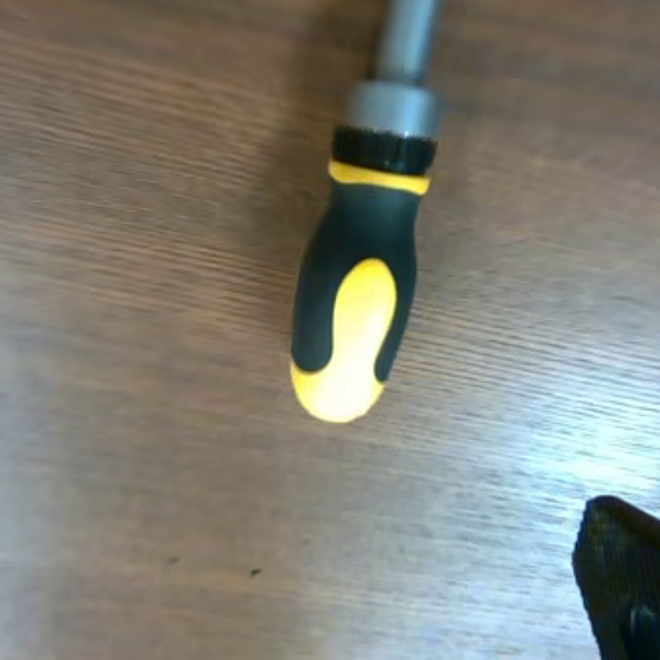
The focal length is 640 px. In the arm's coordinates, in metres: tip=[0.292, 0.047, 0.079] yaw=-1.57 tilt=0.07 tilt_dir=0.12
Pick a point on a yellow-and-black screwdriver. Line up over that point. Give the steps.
Yellow-and-black screwdriver: pixel (354, 285)
Spot straight below the gripper: (281, 304)
Error right in the image ~ 0.017 m
Error up in the image ~ 0.016 m
Image right, in the arm's axes = (cos(yaw), sin(yaw)) = (cos(-1.57), sin(-1.57)) = (0.001, -1.000)
Image up, in the arm's axes = (-sin(yaw), cos(yaw)) = (1.000, 0.001)
Move = error right * image right + error up * image up = 0.017 * (0.001, -1.000) + 0.016 * (1.000, 0.001) = (0.016, -0.017) m
Goal = tip + move = (0.292, 0.047) + (0.016, -0.017) = (0.308, 0.030) m
Length of the move = sqrt(0.016**2 + (-0.017)**2) = 0.023 m
Lined up already (within 0.02 m)? 0.023 >= 0.02, so no
